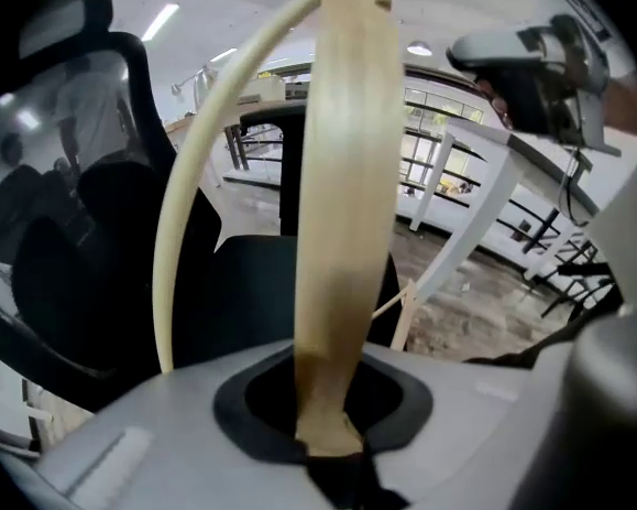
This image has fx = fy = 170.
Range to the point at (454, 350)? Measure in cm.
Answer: 59.1 cm
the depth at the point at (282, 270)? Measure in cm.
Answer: 34.5 cm
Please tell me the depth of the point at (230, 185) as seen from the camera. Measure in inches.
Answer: 64.1 in
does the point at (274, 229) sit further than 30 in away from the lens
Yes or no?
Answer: yes
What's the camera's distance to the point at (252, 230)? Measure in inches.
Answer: 45.1 in
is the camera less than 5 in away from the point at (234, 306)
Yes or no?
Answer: no
